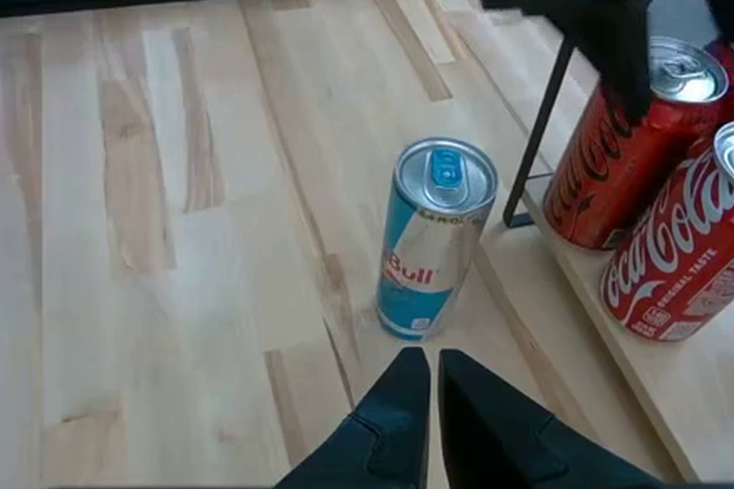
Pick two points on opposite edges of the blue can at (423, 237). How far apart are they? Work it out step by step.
Physical size ≈ 4.9 cm
Edges: (384, 231), (475, 247)
Apparent size = sqrt((475 - 384)^2 + (247 - 231)^2) = 92 px
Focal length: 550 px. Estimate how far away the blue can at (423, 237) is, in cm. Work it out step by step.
Distance = focal length * physical size / apparent size = 550 * 4.9 / 92 = 29.3 cm
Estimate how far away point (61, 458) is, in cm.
30.5
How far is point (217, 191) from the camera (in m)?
0.42
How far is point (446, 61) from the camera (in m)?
0.54
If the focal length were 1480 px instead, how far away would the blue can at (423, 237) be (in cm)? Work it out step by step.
Distance = focal length * physical size / apparent size = 1480 * 4.9 / 92 = 78.8 cm
